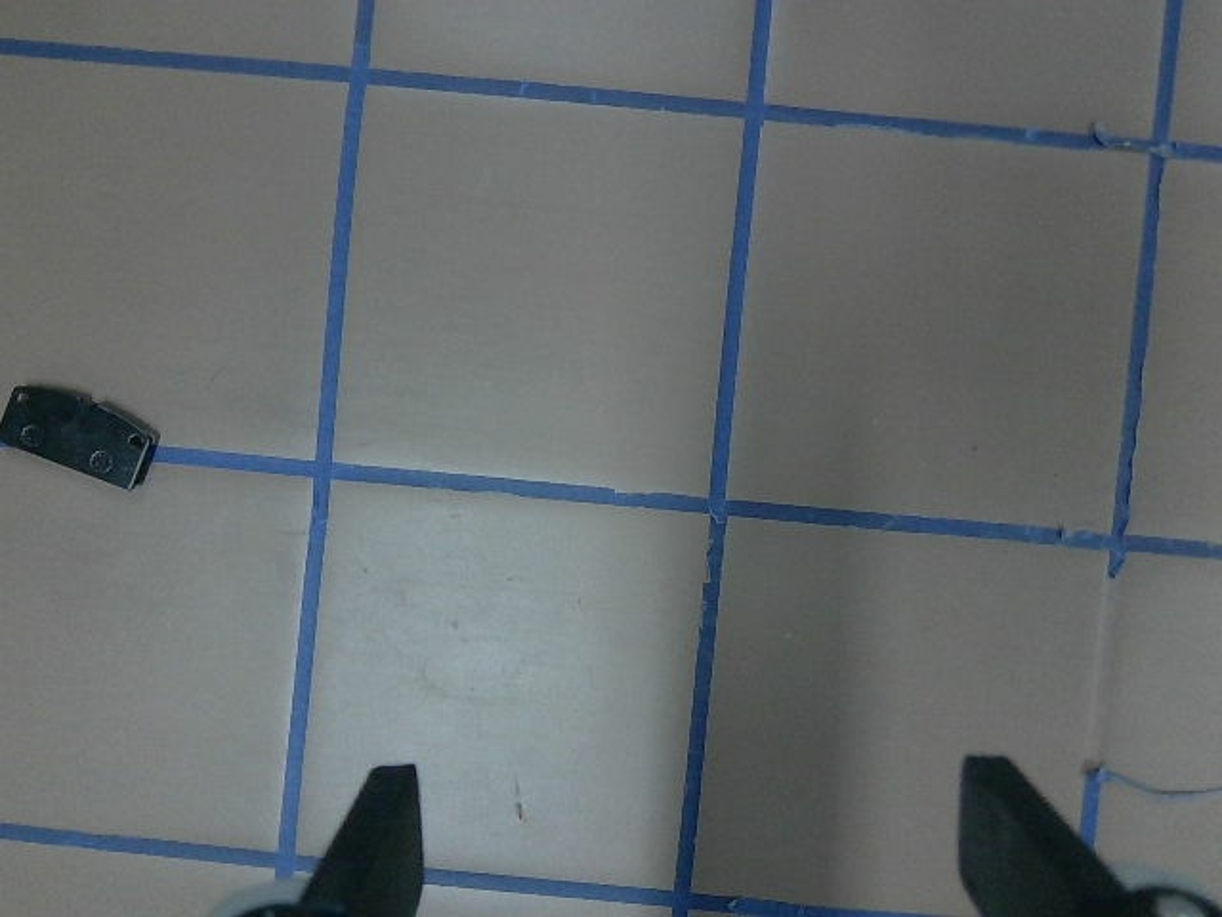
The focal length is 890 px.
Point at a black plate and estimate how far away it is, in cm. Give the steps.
Pixel: (79, 440)
Opposite edges: (67, 467), (91, 399)
Size in pixels = √((91 − 67)² + (467 − 399)²) = 72 px
Actual size ≈ 4.3 cm
Depth = focal length × actual size / size in pixels = 890 × 4.3 / 72 = 53.2 cm
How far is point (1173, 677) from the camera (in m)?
0.53
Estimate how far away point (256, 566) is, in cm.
53.6
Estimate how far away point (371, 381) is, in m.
0.54
